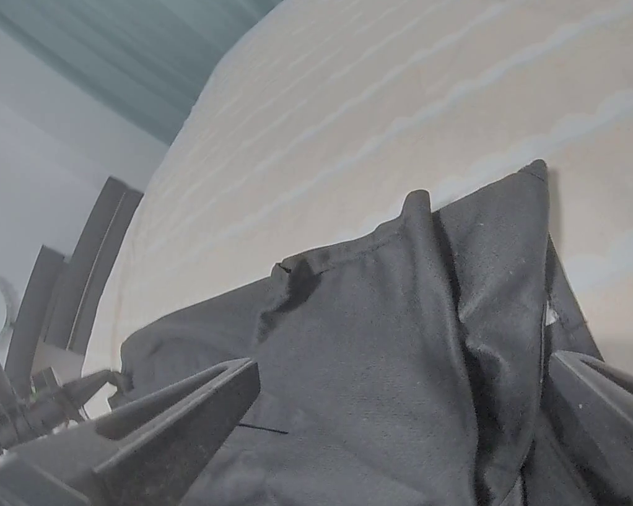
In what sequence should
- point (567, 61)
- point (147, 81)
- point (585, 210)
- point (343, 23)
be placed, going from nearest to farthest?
point (585, 210), point (567, 61), point (343, 23), point (147, 81)

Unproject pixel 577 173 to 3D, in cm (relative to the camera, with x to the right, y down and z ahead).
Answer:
(12.5, -3.6, 11.8)

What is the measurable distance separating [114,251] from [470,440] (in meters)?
2.552

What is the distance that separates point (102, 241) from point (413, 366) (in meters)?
2.523

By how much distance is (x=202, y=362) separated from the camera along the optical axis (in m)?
0.296

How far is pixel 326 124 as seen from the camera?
31.7 cm

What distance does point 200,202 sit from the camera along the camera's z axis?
517mm

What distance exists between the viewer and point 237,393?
0.094 m

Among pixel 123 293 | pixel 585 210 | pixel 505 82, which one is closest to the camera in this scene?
pixel 585 210

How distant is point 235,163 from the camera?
1.539ft

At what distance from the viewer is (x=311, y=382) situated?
7.40 inches

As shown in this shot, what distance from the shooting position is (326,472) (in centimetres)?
15.7

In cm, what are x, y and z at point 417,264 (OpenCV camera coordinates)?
(5.1, 0.7, 16.0)

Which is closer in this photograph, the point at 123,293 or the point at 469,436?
the point at 469,436

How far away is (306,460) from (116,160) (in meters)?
2.661

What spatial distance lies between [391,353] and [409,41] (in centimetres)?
28.8

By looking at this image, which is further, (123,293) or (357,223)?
(123,293)

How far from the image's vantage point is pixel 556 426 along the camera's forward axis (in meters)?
0.092

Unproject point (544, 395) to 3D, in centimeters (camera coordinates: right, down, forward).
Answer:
(8.3, 5.9, 9.9)

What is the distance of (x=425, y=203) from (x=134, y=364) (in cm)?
44.2

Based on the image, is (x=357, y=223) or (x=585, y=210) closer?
(x=585, y=210)

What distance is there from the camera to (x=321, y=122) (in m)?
0.327

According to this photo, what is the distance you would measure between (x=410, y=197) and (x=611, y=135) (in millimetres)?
117
